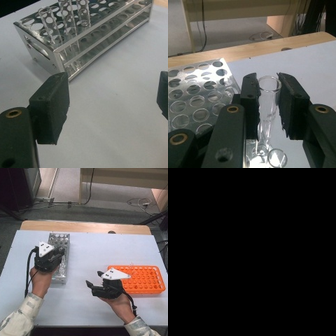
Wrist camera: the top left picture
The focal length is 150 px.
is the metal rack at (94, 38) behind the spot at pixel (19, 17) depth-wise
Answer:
no
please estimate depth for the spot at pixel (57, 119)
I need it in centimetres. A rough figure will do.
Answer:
approximately 8cm
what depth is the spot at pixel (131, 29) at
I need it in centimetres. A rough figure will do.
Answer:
approximately 30cm
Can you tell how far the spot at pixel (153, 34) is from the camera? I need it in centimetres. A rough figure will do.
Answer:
approximately 30cm
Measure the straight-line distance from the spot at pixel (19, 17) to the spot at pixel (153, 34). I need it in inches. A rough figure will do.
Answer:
approximately 13in
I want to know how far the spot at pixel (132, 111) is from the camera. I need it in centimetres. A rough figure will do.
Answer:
approximately 20cm
